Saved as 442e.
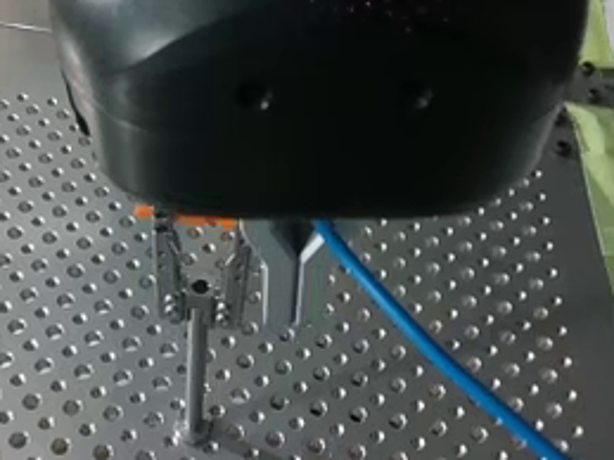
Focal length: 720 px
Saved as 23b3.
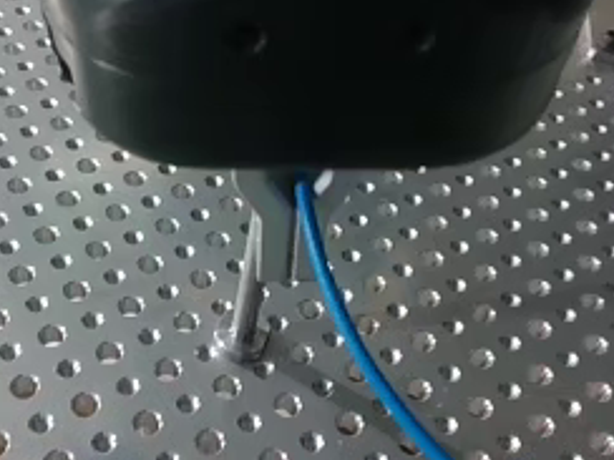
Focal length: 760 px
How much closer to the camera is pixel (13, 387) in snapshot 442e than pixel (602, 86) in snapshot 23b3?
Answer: 5.7cm
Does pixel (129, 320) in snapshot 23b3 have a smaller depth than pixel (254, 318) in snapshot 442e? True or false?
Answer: true
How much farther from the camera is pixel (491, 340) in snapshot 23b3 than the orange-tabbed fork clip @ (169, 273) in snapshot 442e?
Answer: 3.8cm
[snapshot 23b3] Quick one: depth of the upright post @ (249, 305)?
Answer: ~24.0cm
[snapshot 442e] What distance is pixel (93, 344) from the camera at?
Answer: ~36.3cm
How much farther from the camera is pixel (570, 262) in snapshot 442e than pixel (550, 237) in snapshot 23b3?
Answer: 12.7cm
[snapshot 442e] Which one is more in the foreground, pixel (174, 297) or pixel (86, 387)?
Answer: pixel (174, 297)
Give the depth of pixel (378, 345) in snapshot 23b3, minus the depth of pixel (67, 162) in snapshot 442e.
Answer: -17.0cm
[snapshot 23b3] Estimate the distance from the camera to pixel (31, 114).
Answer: ~31.4cm
